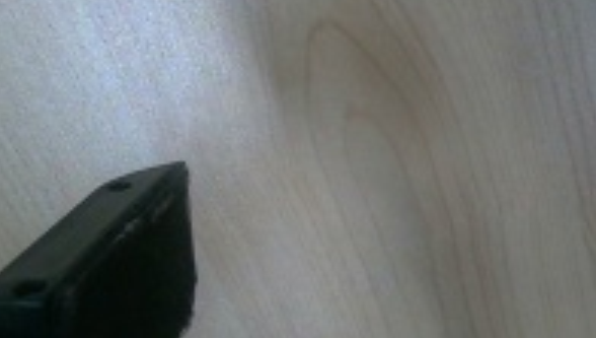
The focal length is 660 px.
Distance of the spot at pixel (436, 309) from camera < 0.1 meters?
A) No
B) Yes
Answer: A
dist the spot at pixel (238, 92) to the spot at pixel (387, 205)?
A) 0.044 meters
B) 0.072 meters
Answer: A
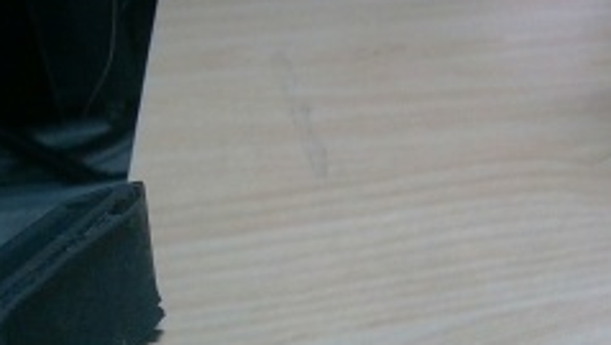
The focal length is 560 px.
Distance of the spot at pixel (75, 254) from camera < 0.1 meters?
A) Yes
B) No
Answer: A
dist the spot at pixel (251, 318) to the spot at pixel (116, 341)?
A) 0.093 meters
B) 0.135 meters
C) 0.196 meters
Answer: A
